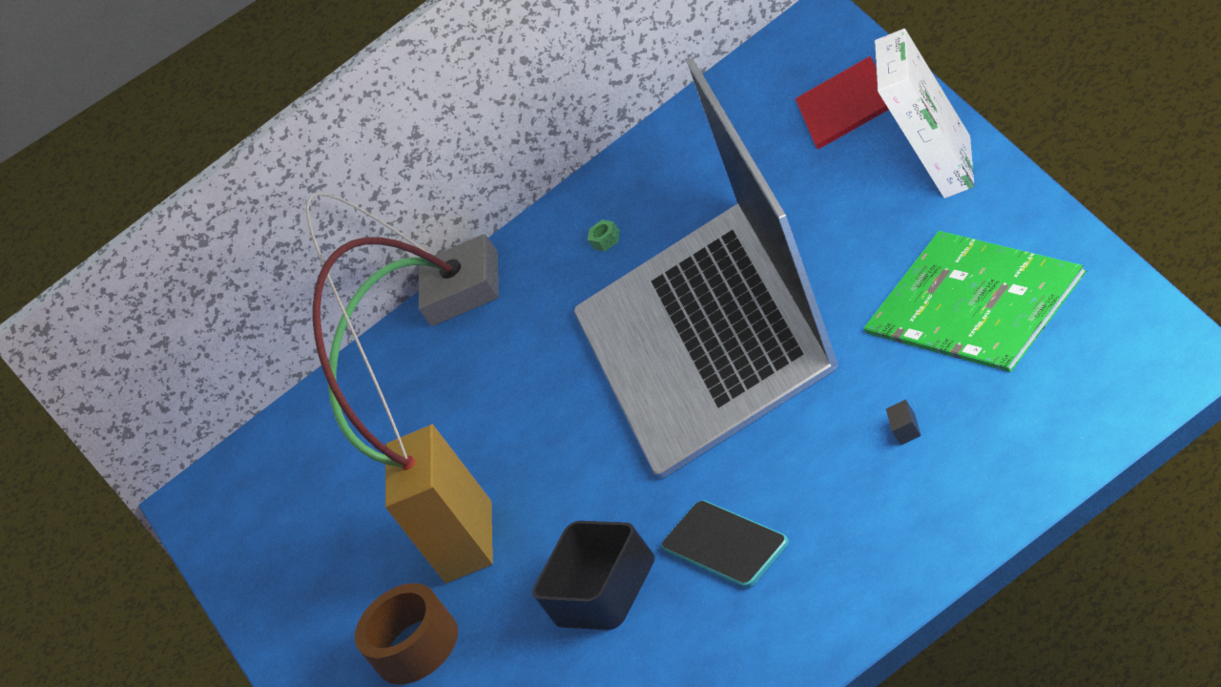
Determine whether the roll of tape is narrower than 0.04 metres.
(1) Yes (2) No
2

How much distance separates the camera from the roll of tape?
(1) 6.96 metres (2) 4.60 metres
2

